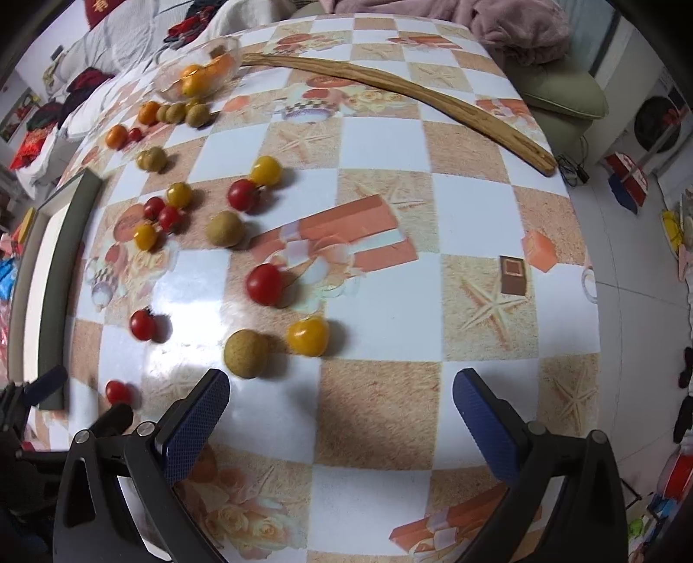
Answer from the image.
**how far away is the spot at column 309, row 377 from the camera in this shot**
0.141 m

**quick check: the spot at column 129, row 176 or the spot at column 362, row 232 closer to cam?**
The spot at column 362, row 232

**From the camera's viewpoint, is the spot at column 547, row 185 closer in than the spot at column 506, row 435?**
Nope

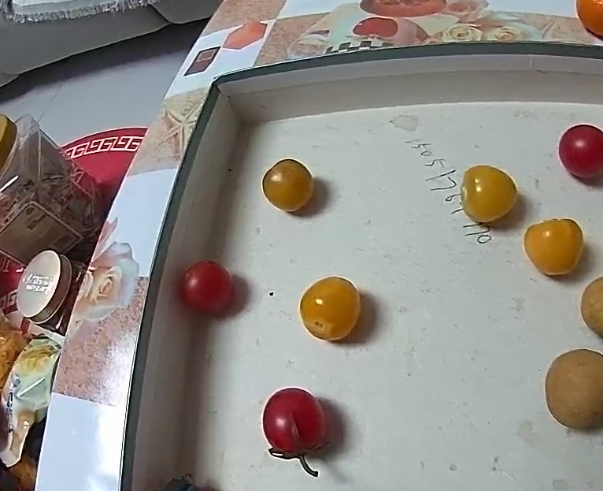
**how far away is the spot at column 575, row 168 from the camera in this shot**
0.175 m

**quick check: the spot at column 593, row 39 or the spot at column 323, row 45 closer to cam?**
The spot at column 593, row 39

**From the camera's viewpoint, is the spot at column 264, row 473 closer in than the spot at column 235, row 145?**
Yep

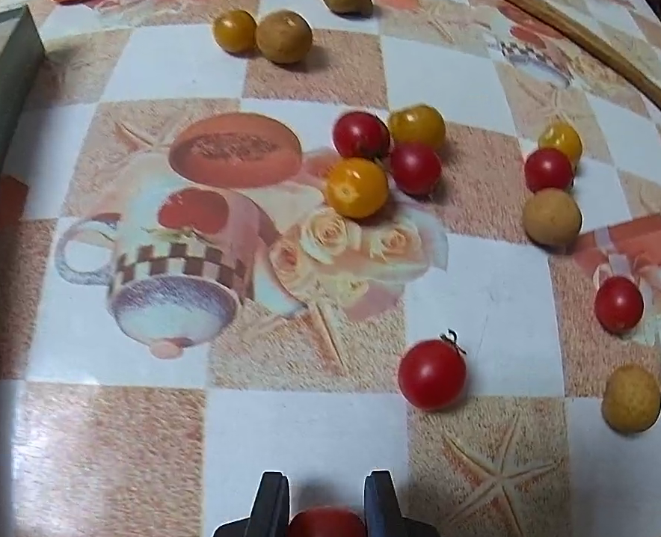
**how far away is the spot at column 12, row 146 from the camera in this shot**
0.172 m

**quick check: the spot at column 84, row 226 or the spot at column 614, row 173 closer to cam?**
The spot at column 84, row 226

